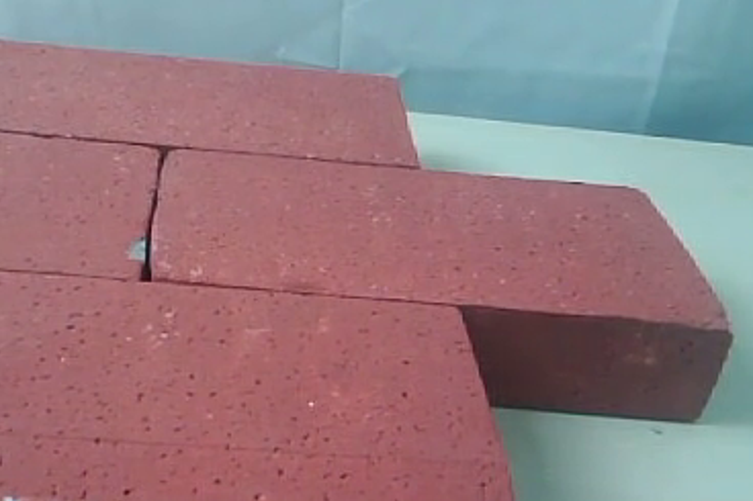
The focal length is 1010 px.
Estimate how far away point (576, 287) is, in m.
0.42
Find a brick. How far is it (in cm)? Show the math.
Pixel: (592, 311)
Endpoints: (152, 261), (722, 310)
Apparent span = sqrt((722 - 152)^2 + (310 - 261)^2) = 572 px
Real span: about 23.2 cm
Depth = focal length * real span / apparent span = 1010 * 23.2 / 572 = 41.0 cm
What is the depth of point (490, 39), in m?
0.66
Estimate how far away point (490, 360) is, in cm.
41.4
